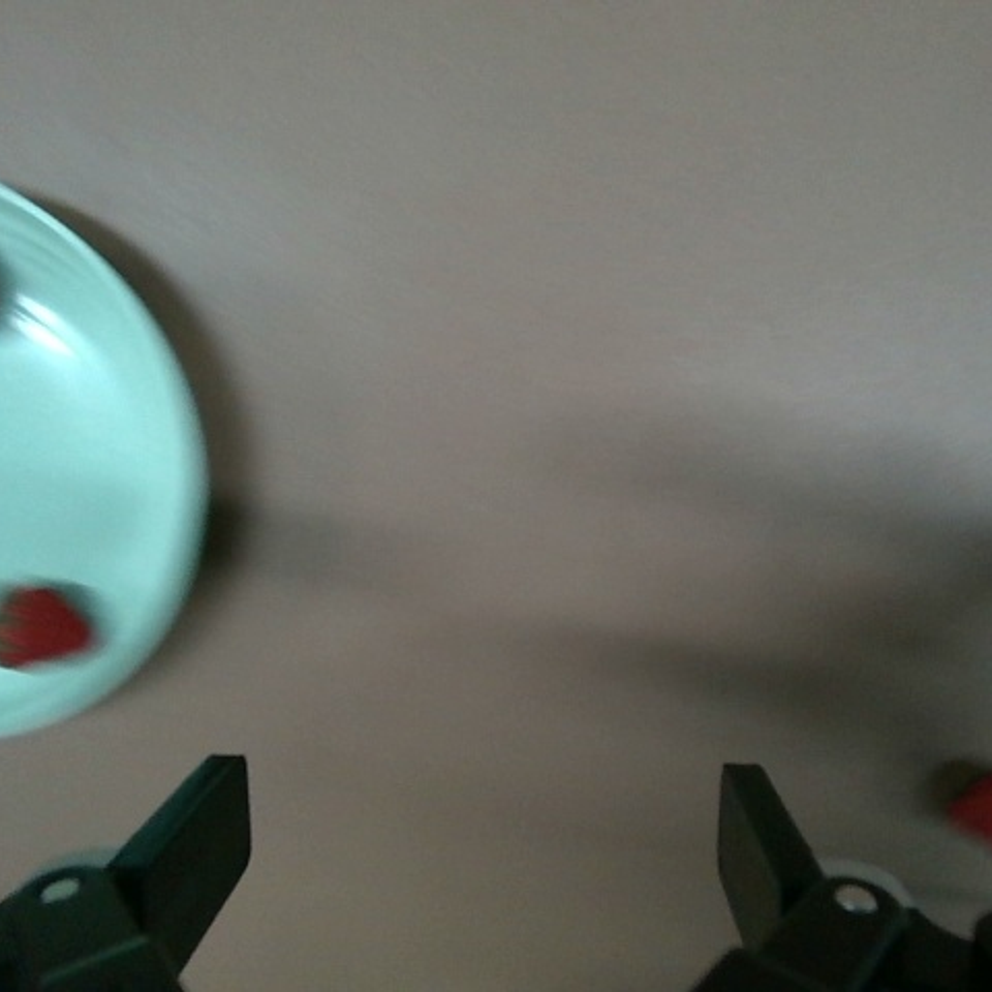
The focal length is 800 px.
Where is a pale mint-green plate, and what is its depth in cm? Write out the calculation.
Location: (36, 443)
Edge pixels: (37, 209), (37, 726)
Size in pixels = 726 − 209 = 517 px
Real size ≈ 17.7 cm
Distance = focal length × real size / size in pixels = 800 × 17.7 / 517 = 27.4 cm
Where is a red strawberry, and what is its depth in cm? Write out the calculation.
Location: (36, 625)
Edge pixels: (28, 587), (44, 659)
Size in pixels = √((44 − 28)² + (659 − 587)²) = 74 px
Real size ≈ 2.7 cm
Distance = focal length × real size / size in pixels = 800 × 2.7 / 74 = 29.2 cm
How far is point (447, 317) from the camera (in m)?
0.29
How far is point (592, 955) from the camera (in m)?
0.34
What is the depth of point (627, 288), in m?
0.29
